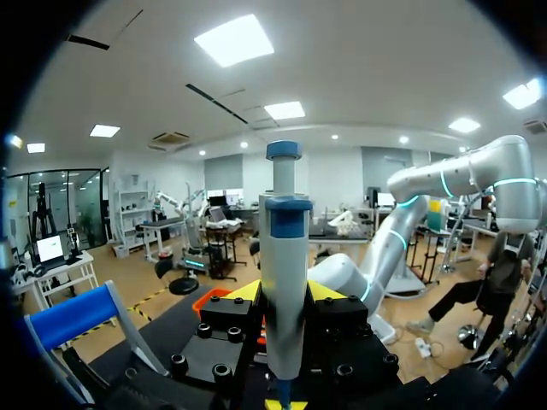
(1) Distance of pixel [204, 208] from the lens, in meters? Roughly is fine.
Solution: 3.14 m
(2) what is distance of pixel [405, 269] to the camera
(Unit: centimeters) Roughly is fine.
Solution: 192 cm
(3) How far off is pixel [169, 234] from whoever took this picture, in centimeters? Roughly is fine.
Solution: 454 cm
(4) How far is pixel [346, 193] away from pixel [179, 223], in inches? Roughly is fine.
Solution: 170 in
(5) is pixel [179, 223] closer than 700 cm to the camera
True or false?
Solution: true
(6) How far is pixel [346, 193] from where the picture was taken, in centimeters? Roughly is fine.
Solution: 498 cm
